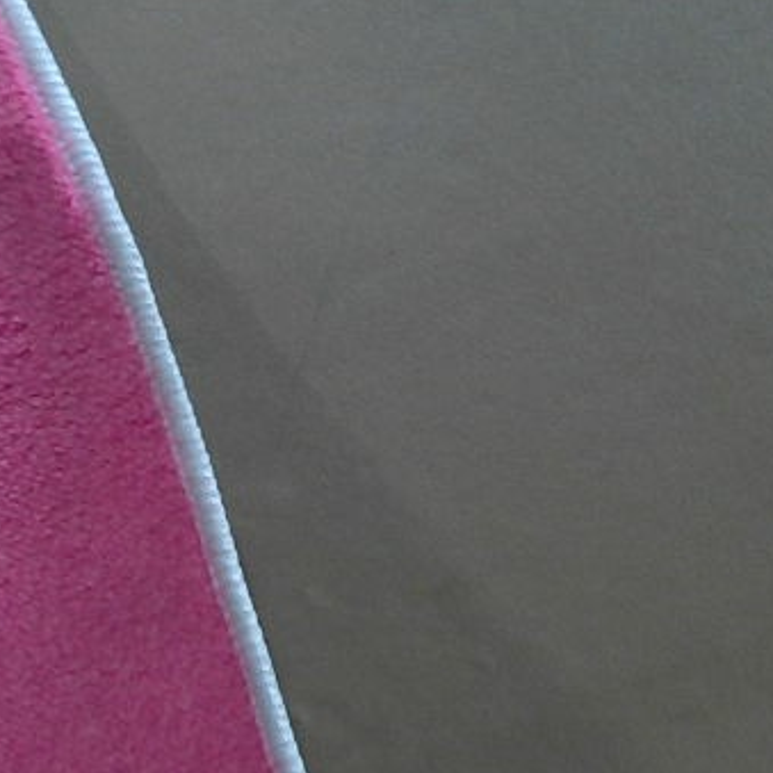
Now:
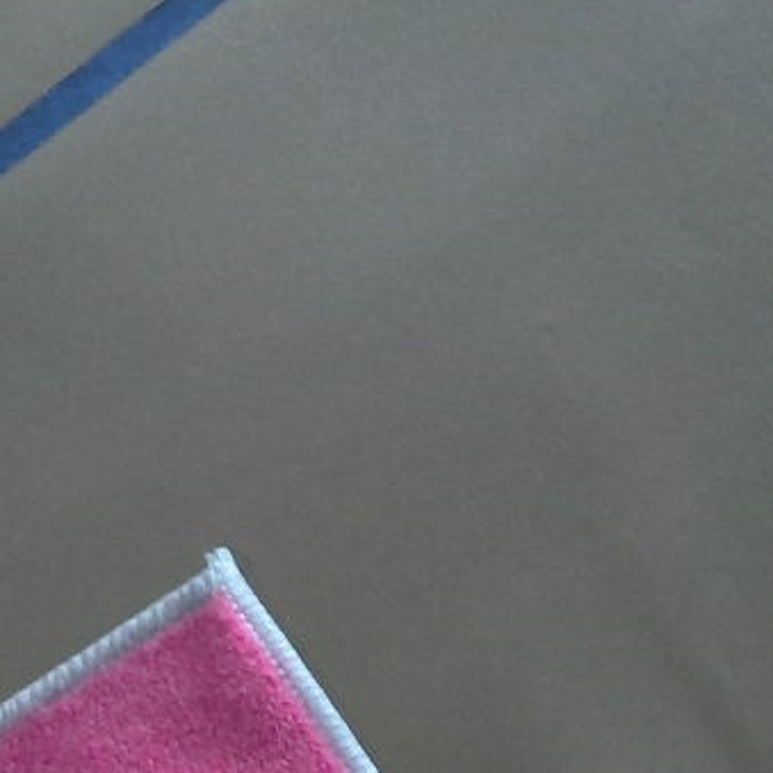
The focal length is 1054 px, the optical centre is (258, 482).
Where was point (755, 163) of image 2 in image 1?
out of view
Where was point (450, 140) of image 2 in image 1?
out of view
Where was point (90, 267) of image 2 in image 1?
out of view
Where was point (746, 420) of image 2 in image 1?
out of view
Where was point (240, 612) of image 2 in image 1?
out of view
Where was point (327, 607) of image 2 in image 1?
out of view
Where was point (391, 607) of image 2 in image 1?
out of view
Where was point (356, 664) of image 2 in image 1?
out of view
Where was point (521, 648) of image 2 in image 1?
out of view
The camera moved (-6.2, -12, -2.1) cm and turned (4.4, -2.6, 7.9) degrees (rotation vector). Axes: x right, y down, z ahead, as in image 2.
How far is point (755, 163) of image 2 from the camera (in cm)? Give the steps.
Match in image 1: out of view, so can't triangulate
Depth by eye ~ 23.0 cm
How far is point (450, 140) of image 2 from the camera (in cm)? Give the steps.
Match in image 1: out of view, so can't triangulate
Depth by eye ~ 24.2 cm
